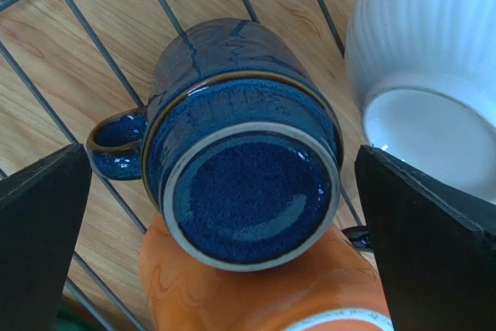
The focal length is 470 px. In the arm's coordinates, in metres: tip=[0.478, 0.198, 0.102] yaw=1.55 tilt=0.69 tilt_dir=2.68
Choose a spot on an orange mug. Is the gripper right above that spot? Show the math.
Orange mug: pixel (300, 311)
Going straight down, the gripper lands at: (223, 153)
Error right in the picture ≈ 0.014 m
Error up in the picture ≈ -0.042 m
Picture right, in the arm's axes = (cos(yaw), sin(yaw)) = (cos(1.55), sin(1.55)) = (0.021, 1.000)
Picture up, in the arm's axes = (-sin(yaw), cos(yaw)) = (-1.000, 0.021)
Move = error right * picture right + error up * picture up = 0.014 * (0.021, 1.000) + (-0.042) * (-1.000, 0.021) = (0.042, 0.013) m
Target = tip + move = (0.478, 0.198) + (0.042, 0.013) = (0.520, 0.211) m
Distance to move = sqrt(0.042^2 + 0.013^2) = 0.044 m
Lined up (within 0.02 m)? 0.044 >= 0.02, so no
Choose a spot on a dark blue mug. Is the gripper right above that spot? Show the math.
Dark blue mug: pixel (229, 146)
Going straight down, the gripper lands at: (223, 153)
Error right in the picture ≈ -0.006 m
Error up in the picture ≈ 0.012 m
Picture right, in the arm's axes = (cos(yaw), sin(yaw)) = (cos(1.55), sin(1.55)) = (0.021, 1.000)
Picture up, in the arm's axes = (-sin(yaw), cos(yaw)) = (-1.000, 0.021)
Move = error right * picture right + error up * picture up = -0.006 * (0.021, 1.000) + 0.012 * (-1.000, 0.021) = (-0.012, -0.006) m
Target = tip + move = (0.478, 0.198) + (-0.012, -0.006) = (0.466, 0.192) m
Distance to move = sqrt((-0.012)^2 + (-0.006)^2) = 0.013 m
Lined up (within 0.02 m)? 0.013 < 0.02, so yes
